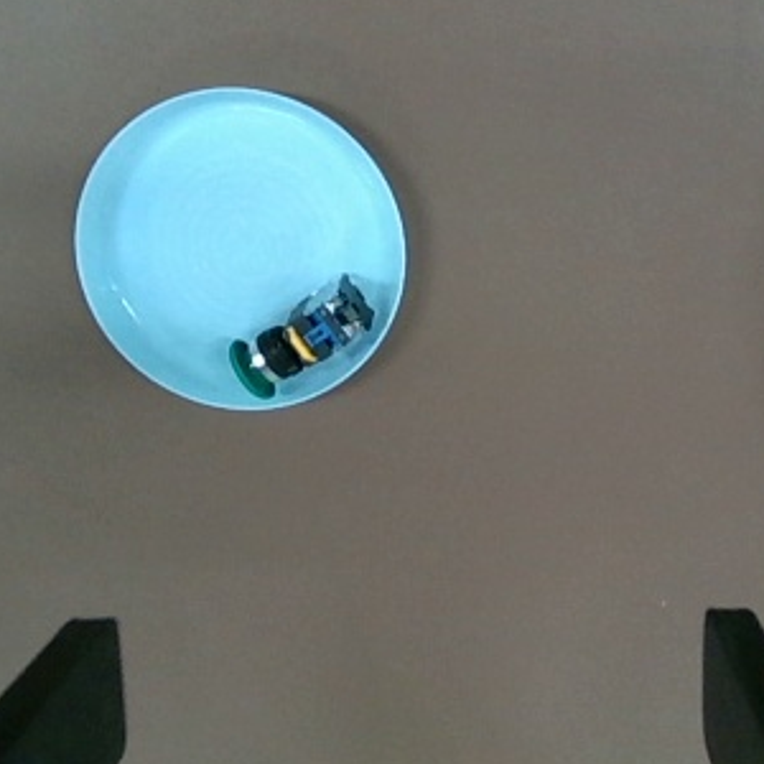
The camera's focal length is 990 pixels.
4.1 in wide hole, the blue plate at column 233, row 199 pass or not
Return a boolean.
False
